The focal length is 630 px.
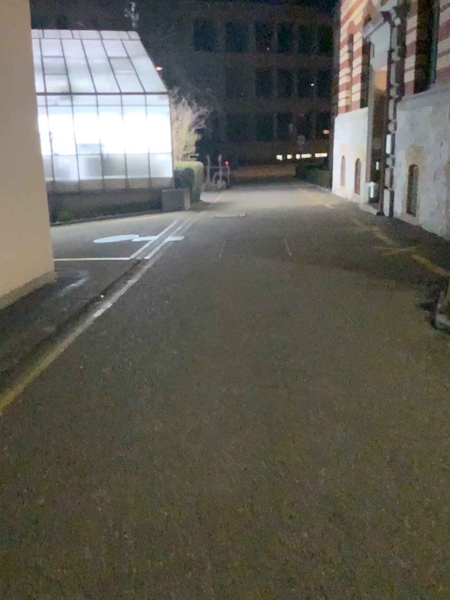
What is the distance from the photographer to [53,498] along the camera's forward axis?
291cm

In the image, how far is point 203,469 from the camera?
313 cm

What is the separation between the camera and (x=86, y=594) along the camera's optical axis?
224cm

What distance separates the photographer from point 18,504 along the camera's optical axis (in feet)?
9.43

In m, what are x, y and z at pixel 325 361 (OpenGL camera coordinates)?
(0.74, -0.46, -4.64)

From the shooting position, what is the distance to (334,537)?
8.26ft

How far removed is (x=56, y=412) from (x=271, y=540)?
191 cm

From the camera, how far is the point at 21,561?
245 centimetres

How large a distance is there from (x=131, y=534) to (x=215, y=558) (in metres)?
0.39

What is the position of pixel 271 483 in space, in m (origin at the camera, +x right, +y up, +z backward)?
(0.22, -0.87, -2.96)

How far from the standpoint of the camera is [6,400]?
164 inches

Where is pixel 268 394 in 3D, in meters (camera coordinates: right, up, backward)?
(0.28, -0.62, -4.08)

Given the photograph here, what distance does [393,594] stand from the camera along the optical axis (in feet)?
7.15

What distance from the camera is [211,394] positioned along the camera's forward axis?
4.13 meters
